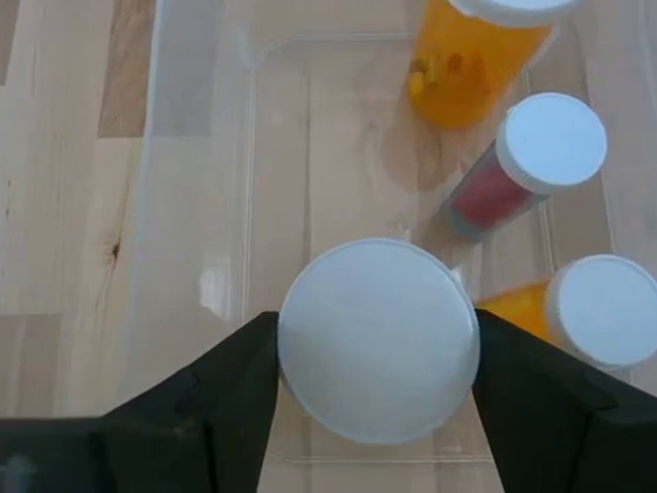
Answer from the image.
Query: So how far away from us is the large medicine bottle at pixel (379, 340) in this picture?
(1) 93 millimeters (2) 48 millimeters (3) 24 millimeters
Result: (1) 93 millimeters
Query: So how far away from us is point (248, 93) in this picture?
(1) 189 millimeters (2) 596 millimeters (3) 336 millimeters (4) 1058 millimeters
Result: (1) 189 millimeters
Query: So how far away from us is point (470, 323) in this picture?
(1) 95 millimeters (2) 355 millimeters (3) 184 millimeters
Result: (1) 95 millimeters
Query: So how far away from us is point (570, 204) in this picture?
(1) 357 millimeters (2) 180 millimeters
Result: (2) 180 millimeters
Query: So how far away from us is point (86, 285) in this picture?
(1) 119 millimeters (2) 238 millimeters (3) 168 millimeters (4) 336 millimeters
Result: (3) 168 millimeters
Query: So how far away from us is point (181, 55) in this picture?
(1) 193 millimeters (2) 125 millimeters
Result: (1) 193 millimeters
